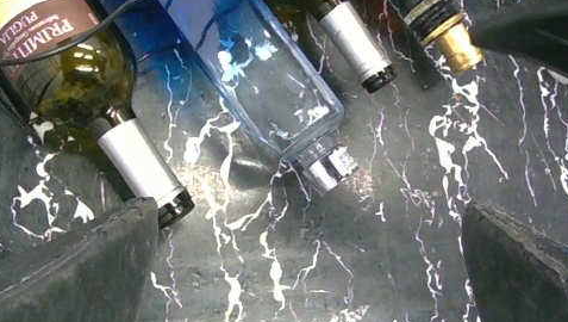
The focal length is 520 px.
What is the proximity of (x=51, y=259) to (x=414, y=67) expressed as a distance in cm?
41.1

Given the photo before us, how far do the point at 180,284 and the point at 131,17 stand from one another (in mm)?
206

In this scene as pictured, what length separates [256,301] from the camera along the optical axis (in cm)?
38.5

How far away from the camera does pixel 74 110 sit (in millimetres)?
322

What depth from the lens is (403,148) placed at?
1.452 ft

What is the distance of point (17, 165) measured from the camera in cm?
36.2

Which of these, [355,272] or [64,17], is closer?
[64,17]

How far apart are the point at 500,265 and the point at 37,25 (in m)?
0.285

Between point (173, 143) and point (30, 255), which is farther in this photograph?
point (173, 143)

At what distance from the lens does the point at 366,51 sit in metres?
0.384

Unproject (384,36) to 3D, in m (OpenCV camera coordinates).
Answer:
(0.091, -0.113, 0.461)

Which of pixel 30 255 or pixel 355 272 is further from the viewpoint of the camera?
pixel 355 272

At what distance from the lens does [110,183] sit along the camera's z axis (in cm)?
37.5

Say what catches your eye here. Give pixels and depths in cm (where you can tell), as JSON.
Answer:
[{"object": "gold cap", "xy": [457, 47]}, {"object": "blue bottle", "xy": [213, 16], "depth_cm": 33.9}, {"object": "white cap", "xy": [350, 45], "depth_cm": 38.6}, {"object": "green labelled bottle", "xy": [23, 16], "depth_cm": 30.2}]

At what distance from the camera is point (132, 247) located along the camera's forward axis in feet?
0.443

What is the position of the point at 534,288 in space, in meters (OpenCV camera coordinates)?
(0.050, 0.025, 0.099)

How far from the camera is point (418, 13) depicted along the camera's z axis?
28.7 cm

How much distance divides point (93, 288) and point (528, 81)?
1.601ft
